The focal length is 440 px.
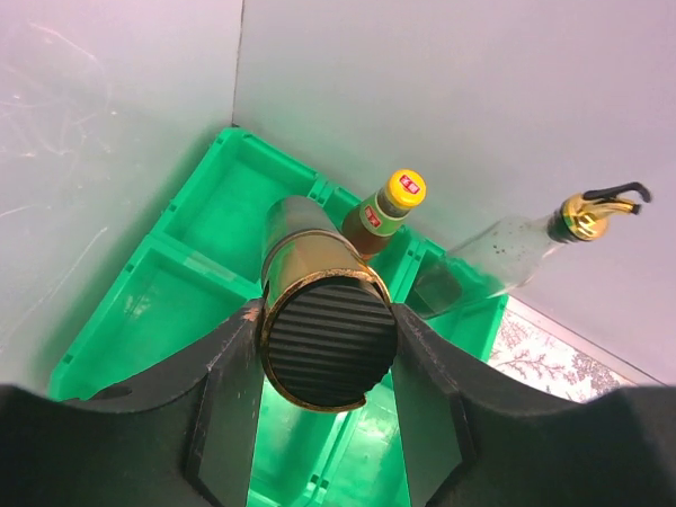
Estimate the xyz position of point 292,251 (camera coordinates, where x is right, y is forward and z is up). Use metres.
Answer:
(-0.016, 0.154, 0.001)

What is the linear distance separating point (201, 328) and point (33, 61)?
0.315 metres

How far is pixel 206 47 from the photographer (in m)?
0.365

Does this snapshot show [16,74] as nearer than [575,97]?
Yes

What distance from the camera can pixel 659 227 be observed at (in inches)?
15.68

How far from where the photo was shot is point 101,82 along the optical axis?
254 mm

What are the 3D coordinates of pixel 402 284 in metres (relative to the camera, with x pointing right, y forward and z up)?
(0.068, 0.467, -0.033)

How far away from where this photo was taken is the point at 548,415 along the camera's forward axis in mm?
42

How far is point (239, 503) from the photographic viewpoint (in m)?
0.104

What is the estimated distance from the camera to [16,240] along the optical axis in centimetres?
25.6

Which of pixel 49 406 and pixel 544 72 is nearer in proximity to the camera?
pixel 49 406

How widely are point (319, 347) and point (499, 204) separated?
1.292 ft

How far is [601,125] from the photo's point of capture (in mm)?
341

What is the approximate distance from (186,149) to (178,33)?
0.497ft

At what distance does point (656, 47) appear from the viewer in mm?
279

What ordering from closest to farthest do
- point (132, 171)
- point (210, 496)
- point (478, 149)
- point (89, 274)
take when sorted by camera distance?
point (210, 496)
point (132, 171)
point (89, 274)
point (478, 149)

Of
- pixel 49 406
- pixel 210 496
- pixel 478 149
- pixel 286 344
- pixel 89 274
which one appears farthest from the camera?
pixel 478 149

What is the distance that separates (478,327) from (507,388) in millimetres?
449

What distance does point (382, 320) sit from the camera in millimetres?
126

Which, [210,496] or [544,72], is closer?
[210,496]

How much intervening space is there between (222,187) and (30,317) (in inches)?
9.96

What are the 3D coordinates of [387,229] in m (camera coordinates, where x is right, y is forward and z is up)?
(0.045, 0.407, 0.022)

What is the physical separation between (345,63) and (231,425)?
1.205 ft
